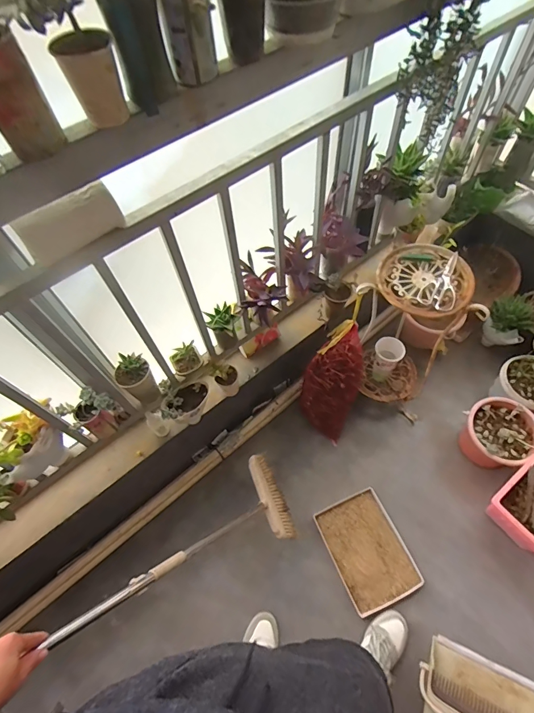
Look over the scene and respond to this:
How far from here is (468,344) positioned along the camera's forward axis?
1460mm

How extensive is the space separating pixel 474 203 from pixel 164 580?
1605 millimetres

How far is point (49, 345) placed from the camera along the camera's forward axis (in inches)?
28.22

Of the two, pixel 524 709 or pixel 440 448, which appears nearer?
pixel 524 709

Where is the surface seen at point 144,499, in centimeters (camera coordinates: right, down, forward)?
(-39.3, 45.6, 121.4)

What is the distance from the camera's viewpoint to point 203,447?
1.275 m

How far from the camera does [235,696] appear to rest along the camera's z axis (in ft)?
1.319

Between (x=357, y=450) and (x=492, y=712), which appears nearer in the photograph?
(x=492, y=712)

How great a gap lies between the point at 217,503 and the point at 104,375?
0.587 meters

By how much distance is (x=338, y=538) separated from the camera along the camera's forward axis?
3.788ft

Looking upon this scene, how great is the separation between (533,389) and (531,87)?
0.984m

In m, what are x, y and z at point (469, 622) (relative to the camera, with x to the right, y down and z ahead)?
(0.579, 0.760, 1.088)

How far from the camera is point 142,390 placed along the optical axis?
0.927 metres

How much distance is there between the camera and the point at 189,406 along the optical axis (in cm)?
102.9

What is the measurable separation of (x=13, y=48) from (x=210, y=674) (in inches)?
28.89

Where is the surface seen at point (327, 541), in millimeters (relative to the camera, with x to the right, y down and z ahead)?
(183, 560, 1153)

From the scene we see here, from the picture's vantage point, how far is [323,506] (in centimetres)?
120.6

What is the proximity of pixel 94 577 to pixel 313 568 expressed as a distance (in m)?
0.632

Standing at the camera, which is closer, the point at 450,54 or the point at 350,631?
the point at 450,54

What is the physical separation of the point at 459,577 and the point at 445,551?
7.7cm

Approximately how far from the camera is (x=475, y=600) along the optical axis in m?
1.103

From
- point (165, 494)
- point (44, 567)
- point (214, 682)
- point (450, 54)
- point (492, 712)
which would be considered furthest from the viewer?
point (165, 494)

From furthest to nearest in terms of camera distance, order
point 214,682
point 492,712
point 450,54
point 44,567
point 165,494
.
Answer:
point 165,494, point 44,567, point 492,712, point 450,54, point 214,682
